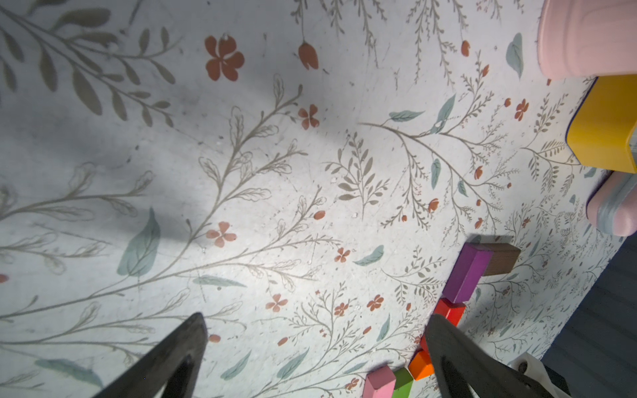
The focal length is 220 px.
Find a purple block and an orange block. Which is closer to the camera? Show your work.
Purple block: pixel (474, 257), depth ≈ 21.5 cm
Orange block: pixel (421, 366), depth ≈ 24.9 cm
Compare the depths: 21.5 < 24.9
Answer: purple block
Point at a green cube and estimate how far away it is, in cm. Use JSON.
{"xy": [403, 376], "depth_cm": 24.9}
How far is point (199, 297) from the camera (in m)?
0.128
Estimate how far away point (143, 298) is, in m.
0.115
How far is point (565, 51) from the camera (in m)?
0.162
